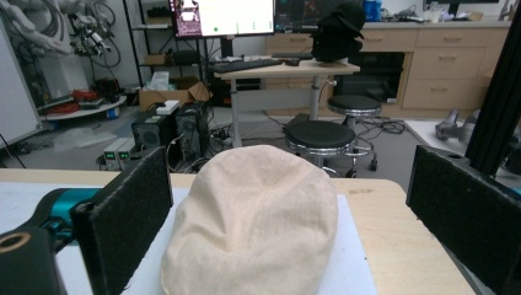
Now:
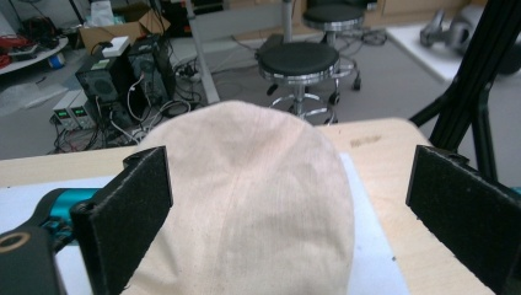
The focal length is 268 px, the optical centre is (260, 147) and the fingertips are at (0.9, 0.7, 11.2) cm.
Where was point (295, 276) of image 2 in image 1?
[296, 241]
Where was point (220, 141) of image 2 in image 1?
[258, 168]
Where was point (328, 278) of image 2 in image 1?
[316, 244]
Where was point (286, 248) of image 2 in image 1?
[293, 229]
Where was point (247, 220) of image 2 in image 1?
[270, 212]
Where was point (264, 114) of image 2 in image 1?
[288, 156]
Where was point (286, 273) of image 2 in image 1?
[291, 239]
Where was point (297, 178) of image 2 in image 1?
[305, 192]
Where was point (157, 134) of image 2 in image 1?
[222, 155]
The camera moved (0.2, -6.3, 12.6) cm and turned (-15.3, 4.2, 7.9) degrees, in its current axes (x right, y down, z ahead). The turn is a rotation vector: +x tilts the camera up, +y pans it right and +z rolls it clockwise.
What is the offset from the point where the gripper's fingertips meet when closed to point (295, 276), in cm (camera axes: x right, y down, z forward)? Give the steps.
Same point in image 1: (296, 241)
Lens distortion: small
With the camera's turn undone = (296, 241) rotated by (15.3, -4.2, -7.9) degrees = (282, 162)
Shift in y = 162 - 276 = -114 px
Pixels from centre = 162 - 147 = 15 px
Depth = (focal length × move down - pixels from centre × move ahead) / shift = (268 × (-6.3) - 15 × 12.6) / (-114) = (-1688.4 - 189) / (-114) = -1877.4 / (-114) = 16.5 cm
Right of the camera = (x - centre x) × depth / focal length = (295 - 260) × 16.5 / 268 = 2.2 cm
Down from the camera = (y - centre y) × depth / focal length = (276 - 147) × 16.5 / 268 = 7.9 cm
Offset = (right, down, depth) - fingertips = (2.2, 7.9, 16.5) - (0.9, 0.7, 11.2) = (1.3, 7.2, 5.3) cm
Would closing now pinch that exact spot? no
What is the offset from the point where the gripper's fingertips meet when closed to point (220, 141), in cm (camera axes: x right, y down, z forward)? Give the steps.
Same point in image 1: (258, 168)
Lens distortion: small
With the camera's turn undone = (258, 168) rotated by (15.3, -4.2, -7.9) degrees = (236, 97)
Shift in y = 97 - 141 = -44 px
Pixels from centre = 97 - 147 = -50 px
Depth = (focal length × move down - pixels from centre × move ahead) / shift = (268 × (-6.3) - (-50) × 12.6) / (-44) = (-1688.4 - (-630)) / (-44) = -1058.4 / (-44) = 24.1 cm
Right of the camera = (x - centre x) × depth / focal length = (220 - 260) × 24.1 / 268 = -3.6 cm
Down from the camera = (y - centre y) × depth / focal length = (141 - 147) × 24.1 / 268 = -0.5 cm
Offset = (right, down, depth) - fingertips = (-3.6, -0.5, 24.1) - (0.9, 0.7, 11.2) = (-4.5, -1.2, 12.9) cm
Would closing now pinch that exact spot? no
